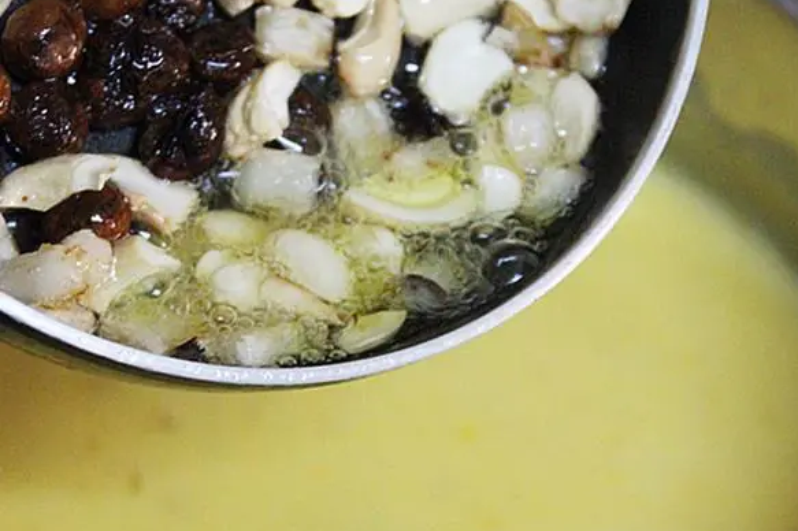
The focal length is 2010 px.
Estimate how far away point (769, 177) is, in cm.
31.7
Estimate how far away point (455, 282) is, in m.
0.269
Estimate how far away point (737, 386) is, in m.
0.307
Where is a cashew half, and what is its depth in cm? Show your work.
Location: (463, 70)
Edges: (444, 115), (481, 21)
Size in the image = sqrt((481 - 444)**2 + (115 - 21)**2) = 101 px
Real size ~ 1.4 cm
Distance from the camera = focal length * real size / size in the image = 2010 * 1.4 / 101 = 27.9 cm
